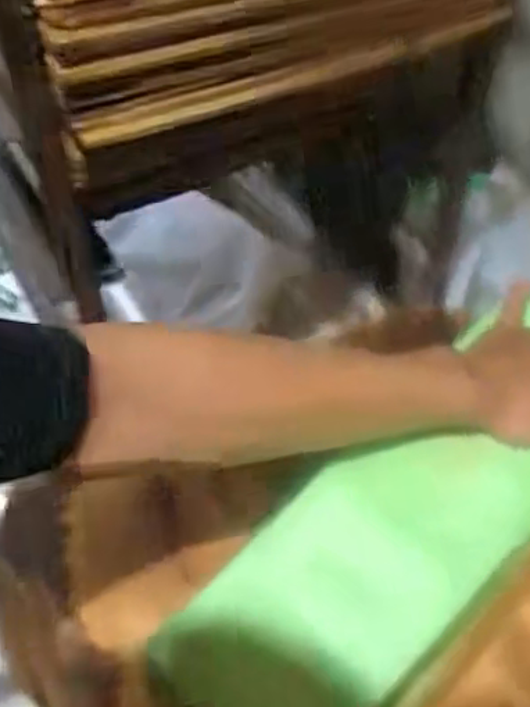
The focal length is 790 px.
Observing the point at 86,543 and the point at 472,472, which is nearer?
the point at 472,472

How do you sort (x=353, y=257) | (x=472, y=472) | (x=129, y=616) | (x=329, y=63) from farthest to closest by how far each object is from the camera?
(x=353, y=257) → (x=329, y=63) → (x=129, y=616) → (x=472, y=472)

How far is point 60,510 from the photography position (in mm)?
589

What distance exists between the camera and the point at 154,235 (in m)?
1.470

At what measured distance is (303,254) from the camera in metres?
1.477

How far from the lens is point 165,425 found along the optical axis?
0.394m

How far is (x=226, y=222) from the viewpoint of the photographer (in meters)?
1.446

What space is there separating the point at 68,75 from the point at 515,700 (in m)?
0.547

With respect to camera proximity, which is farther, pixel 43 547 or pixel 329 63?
pixel 329 63

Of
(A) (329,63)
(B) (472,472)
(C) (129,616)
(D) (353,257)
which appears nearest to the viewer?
(B) (472,472)

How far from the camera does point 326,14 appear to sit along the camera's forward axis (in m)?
0.666

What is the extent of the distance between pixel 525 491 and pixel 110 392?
25.1 cm

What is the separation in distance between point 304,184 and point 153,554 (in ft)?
2.997

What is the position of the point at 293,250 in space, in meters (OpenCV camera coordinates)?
(0.055, -0.199, 1.475)

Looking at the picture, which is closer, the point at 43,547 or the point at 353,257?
the point at 43,547

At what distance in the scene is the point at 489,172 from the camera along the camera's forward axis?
2.004m

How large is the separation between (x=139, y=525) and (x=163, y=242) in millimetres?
963

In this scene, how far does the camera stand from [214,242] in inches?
58.08

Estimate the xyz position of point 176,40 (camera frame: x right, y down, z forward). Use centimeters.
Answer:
(-6.9, -24.8, 61.4)

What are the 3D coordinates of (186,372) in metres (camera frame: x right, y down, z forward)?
(-0.039, 0.008, 0.396)

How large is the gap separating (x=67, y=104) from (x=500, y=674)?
1.716 feet

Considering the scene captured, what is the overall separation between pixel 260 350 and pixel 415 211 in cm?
101.9

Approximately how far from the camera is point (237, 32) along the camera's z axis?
640 millimetres
